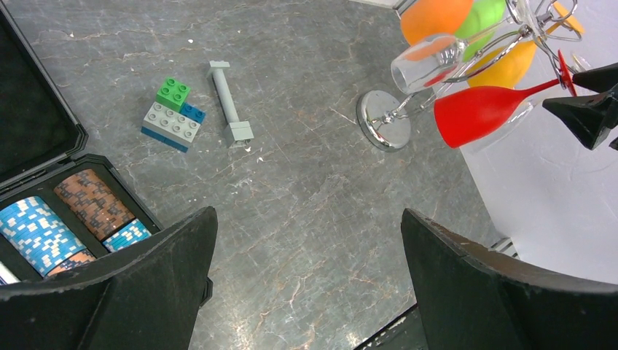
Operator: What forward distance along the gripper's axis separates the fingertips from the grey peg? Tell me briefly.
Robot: 266 mm from the fingertips.
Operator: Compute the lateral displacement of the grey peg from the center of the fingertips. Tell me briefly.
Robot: For the grey peg: 110 mm left.
